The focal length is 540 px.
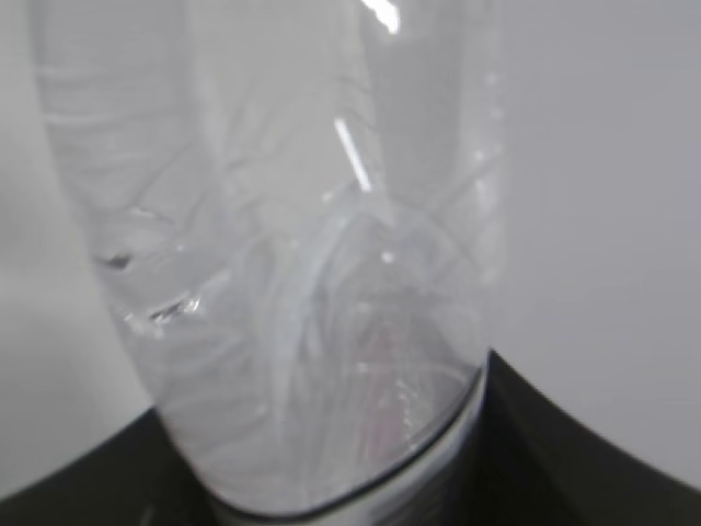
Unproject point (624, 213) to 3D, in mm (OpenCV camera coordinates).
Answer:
(174, -19, 346)

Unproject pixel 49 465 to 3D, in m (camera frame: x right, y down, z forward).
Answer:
(-0.117, 0.086, 0.209)

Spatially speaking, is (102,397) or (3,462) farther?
(102,397)

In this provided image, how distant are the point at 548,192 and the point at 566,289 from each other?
65 mm

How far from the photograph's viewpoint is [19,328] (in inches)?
7.90

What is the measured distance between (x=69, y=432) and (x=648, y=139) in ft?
1.19

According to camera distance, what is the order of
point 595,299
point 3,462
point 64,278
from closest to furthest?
1. point 3,462
2. point 64,278
3. point 595,299

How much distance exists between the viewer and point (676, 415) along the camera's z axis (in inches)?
12.49

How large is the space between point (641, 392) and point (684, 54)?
0.22m

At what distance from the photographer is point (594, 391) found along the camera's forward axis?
331 millimetres

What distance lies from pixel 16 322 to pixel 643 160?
1.165ft

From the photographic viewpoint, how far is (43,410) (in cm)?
20.8

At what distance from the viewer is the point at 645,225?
342mm

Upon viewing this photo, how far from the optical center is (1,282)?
19.4 centimetres

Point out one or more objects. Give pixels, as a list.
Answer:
- bottle [286, 252]

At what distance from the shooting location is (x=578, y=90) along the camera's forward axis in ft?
1.18

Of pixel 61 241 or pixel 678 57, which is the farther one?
pixel 678 57

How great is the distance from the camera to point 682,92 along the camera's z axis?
350 millimetres
